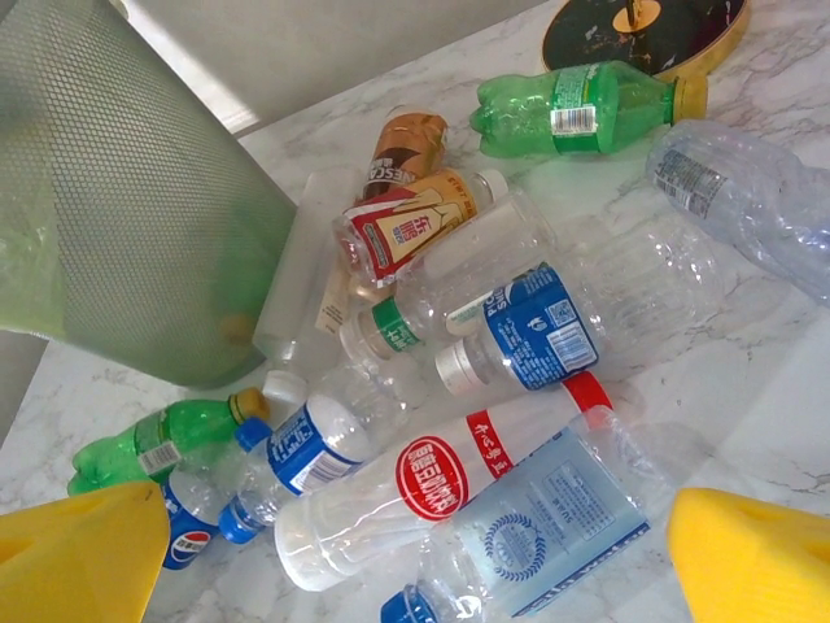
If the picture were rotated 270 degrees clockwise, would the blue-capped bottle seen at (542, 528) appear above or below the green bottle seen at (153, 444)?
above
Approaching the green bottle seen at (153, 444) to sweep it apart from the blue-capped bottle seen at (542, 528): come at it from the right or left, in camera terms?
right
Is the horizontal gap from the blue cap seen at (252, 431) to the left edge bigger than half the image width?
no
